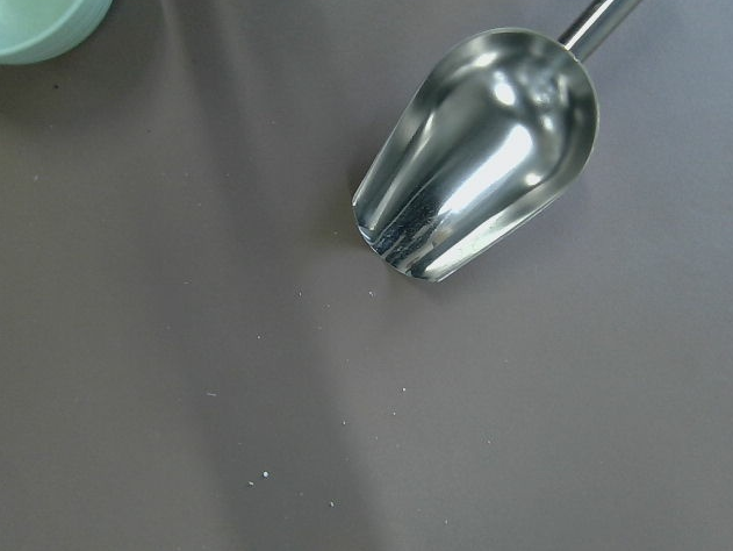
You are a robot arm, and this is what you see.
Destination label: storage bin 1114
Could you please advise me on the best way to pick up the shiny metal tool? Grasp it firmly by its slim handle at the upper right and keep it level.
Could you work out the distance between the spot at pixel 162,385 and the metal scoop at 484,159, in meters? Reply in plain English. The distance separating the spot at pixel 162,385 and the metal scoop at 484,159 is roughly 0.24 metres.
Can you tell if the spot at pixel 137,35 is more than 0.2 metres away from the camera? Yep
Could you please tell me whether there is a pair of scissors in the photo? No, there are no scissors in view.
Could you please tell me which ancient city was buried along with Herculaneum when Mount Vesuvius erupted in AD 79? Pompeii was buried in that eruption.
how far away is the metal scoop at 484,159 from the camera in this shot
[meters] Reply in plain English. The distance between the camera and the metal scoop at 484,159 comes out to 0.29 metres.
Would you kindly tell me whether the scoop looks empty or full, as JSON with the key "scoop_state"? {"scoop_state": "empty"}
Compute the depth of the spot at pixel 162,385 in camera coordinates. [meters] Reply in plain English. The spot at pixel 162,385 appears at a camera distance of 0.34 metres.
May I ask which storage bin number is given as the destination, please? The destination is storage bin 1114.
